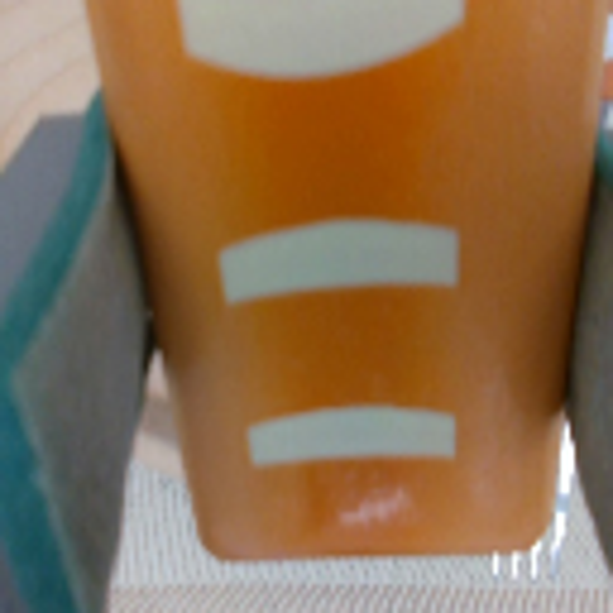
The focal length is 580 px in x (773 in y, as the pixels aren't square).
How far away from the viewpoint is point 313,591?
202 mm

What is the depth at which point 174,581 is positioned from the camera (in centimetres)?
19.6

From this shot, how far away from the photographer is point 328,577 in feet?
0.654

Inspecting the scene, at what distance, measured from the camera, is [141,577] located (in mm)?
193

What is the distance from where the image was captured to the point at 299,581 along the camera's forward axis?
0.655 ft

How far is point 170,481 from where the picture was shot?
178 millimetres

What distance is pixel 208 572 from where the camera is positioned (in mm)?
195
